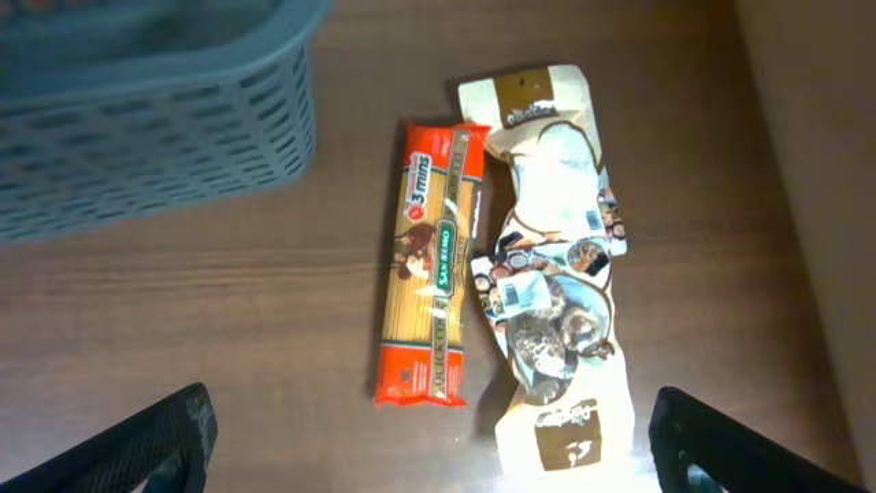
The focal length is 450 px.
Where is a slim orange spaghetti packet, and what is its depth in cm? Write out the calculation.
Location: (442, 175)
Edge pixels: (419, 402), (443, 128)
Apparent size = √((443 - 419)² + (402 - 128)²) = 275 px
Physical size ≈ 28.0 cm
Distance from the camera = focal length × physical size / apparent size = 450 × 28.0 / 275 = 45.8 cm
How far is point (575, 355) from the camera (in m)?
0.45
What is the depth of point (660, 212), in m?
0.53
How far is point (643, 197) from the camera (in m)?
0.53
